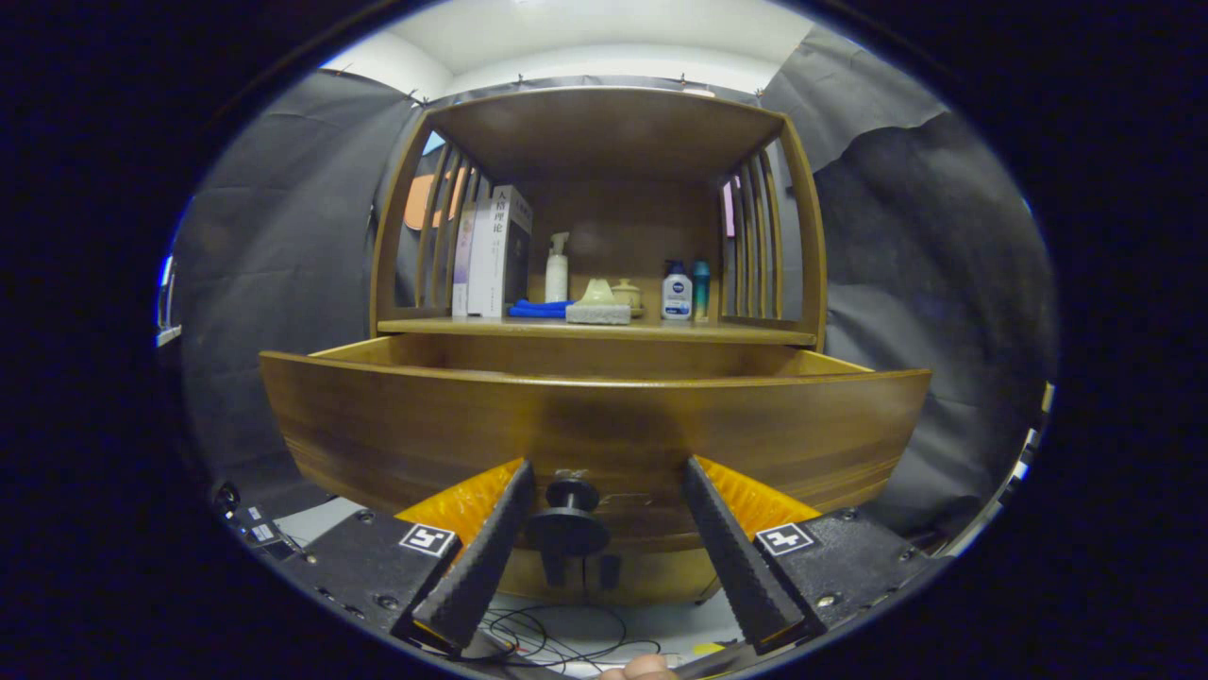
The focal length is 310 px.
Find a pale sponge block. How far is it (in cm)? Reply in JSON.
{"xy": [610, 314], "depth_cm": 32.6}
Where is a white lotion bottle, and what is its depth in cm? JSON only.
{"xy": [555, 265], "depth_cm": 57.6}
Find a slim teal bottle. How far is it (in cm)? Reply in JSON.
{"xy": [702, 265], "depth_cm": 60.3}
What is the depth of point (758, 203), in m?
0.416
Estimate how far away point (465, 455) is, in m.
0.142
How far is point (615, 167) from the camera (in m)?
0.540
